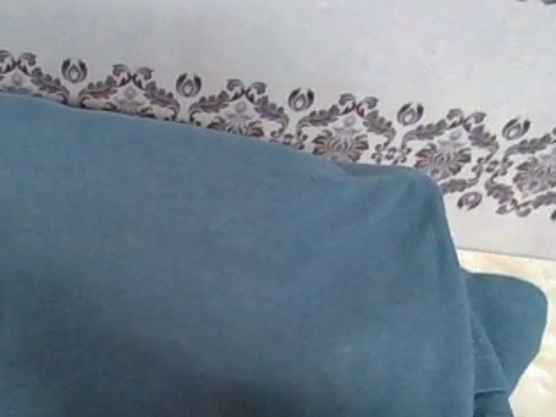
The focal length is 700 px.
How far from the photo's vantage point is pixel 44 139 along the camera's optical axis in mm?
235

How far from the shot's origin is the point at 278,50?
359mm

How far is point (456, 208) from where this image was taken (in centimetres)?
44.9

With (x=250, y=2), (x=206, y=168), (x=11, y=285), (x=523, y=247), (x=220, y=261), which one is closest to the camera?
(x=11, y=285)

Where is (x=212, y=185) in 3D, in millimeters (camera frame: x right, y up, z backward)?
(-23, 8, -240)

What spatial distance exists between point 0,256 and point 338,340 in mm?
108

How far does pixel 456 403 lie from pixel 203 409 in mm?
77

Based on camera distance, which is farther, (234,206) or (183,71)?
(183,71)

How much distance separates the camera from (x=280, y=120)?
391 millimetres

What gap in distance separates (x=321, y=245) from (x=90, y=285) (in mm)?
78

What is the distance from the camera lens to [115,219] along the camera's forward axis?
0.725ft

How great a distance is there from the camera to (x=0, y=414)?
0.610 feet

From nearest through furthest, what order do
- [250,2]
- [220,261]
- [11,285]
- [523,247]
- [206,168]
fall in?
[11,285], [220,261], [206,168], [250,2], [523,247]

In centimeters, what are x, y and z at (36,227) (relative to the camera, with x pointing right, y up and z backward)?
(-7.6, -0.6, -21.2)

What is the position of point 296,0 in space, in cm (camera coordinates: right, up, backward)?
(0.7, 9.6, -34.0)

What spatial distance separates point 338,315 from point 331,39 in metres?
0.18

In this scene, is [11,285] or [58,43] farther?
[58,43]

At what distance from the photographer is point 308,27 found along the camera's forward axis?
0.35 meters

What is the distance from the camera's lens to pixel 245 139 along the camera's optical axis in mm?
261

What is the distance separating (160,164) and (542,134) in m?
0.25

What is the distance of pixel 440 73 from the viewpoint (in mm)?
377

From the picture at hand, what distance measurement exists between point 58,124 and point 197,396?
109mm

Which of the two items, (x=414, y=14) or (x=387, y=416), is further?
(x=414, y=14)
